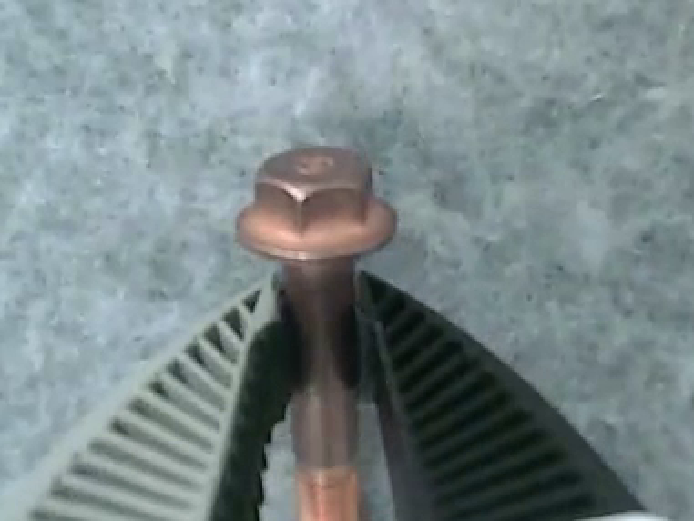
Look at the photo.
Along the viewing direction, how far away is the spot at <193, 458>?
91 mm

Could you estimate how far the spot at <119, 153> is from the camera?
129 mm

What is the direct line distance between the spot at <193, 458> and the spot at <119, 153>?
57 mm

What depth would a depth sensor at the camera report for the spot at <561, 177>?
131 mm

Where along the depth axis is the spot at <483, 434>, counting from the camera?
95 mm

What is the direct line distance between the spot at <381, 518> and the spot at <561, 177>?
62 mm

